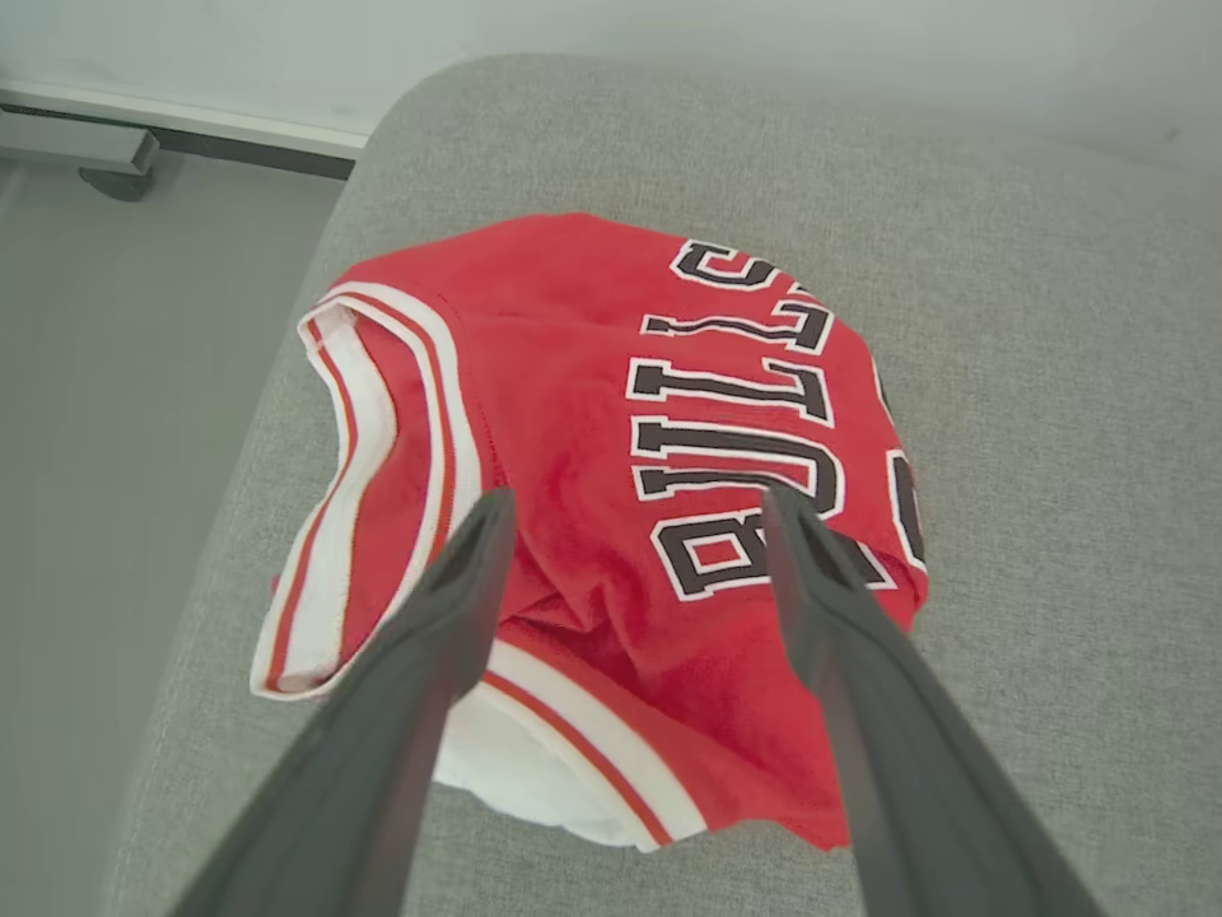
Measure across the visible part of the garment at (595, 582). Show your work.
Physical span ~ 17.8 cm
Opposite edges: (562, 825), (644, 230)
Span in the image = sqrt((644 - 562)**2 + (825 - 230)**2) = 601 px
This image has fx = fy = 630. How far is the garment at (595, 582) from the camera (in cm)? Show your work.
Depth = focal length * physical span / span in the image = 630 * 17.8 / 601 = 18.7 cm
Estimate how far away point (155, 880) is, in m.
0.191
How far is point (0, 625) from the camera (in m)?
0.527
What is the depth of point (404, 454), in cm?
18.7
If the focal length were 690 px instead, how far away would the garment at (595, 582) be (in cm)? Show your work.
Depth = focal length * physical span / span in the image = 690 * 17.8 / 601 = 20.4 cm
